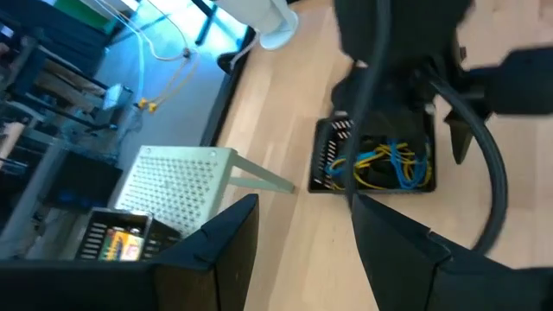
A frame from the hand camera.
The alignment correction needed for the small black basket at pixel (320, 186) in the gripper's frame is 45mm right and 112mm down.
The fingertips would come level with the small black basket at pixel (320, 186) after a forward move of 253mm.
